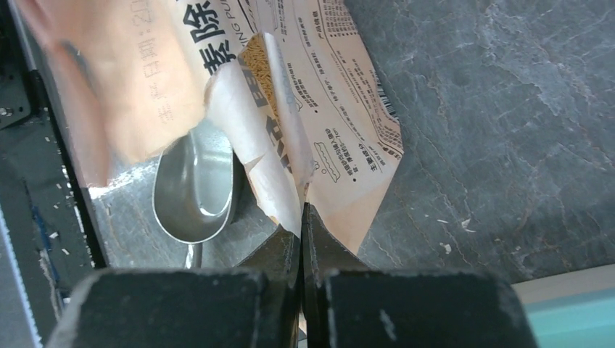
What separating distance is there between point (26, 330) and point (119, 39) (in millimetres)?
457

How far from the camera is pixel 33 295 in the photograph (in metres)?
0.386

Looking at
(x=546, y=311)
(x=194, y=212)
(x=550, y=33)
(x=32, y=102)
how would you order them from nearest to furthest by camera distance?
(x=546, y=311) → (x=550, y=33) → (x=194, y=212) → (x=32, y=102)

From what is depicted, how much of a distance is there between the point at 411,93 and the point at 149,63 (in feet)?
0.662

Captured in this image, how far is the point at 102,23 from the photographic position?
13.4 centimetres

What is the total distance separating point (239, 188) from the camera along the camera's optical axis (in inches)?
11.73

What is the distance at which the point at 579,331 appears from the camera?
0.154 meters

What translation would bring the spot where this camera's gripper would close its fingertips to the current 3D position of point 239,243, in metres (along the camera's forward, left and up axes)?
(0.160, 0.064, -0.050)

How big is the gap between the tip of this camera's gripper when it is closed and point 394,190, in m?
0.141

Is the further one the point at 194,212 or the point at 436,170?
the point at 194,212

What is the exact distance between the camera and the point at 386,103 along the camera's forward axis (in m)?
0.257

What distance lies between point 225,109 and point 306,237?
5.1 cm

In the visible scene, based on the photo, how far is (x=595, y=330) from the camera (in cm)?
15.2

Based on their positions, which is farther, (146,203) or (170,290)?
(146,203)

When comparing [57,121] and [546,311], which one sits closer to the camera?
[546,311]

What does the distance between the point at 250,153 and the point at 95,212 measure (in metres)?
0.340

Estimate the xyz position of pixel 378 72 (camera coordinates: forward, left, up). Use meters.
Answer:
(0.265, -0.061, 0.087)

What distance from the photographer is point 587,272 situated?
8.38 inches

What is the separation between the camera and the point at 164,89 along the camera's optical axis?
12.8 centimetres

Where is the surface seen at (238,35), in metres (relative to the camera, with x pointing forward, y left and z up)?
(0.112, 0.025, 0.050)

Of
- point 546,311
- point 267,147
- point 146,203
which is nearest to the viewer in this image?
point 267,147

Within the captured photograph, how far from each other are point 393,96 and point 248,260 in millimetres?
217

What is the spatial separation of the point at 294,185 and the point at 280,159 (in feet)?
0.035

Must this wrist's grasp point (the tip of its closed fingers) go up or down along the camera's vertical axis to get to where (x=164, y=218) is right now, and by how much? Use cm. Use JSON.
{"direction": "down", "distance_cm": 2.3}

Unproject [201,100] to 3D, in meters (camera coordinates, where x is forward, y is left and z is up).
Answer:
(0.112, 0.038, 0.027)

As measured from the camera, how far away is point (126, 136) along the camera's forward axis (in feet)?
0.461

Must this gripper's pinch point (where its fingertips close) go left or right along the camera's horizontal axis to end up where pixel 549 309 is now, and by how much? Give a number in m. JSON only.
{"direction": "right", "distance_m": 0.128}
